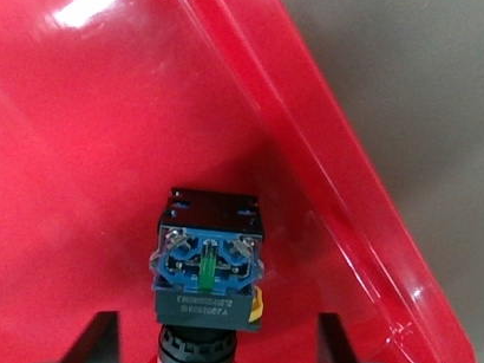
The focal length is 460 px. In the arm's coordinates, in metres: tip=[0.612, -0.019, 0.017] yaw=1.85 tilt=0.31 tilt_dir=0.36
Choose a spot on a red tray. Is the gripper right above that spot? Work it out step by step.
Red tray: pixel (84, 47)
Spot straight below the gripper: (218, 332)
Error right in the image: about -0.041 m
Error up in the image: about 0.097 m
Image right, in the arm's axes = (cos(yaw), sin(yaw)) = (cos(1.85), sin(1.85)) = (-0.276, 0.961)
Image up, in the arm's axes = (-sin(yaw), cos(yaw)) = (-0.961, -0.276)
Move = error right * image right + error up * image up = -0.041 * (-0.276, 0.961) + 0.097 * (-0.961, -0.276) = (-0.082, -0.066) m
New position = tip + move = (0.612, -0.019) + (-0.082, -0.066) = (0.530, -0.085) m
Distance to move = sqrt((-0.082)^2 + (-0.066)^2) = 0.105 m
Lined up (within 0.02 m)? 0.105 >= 0.02, so no
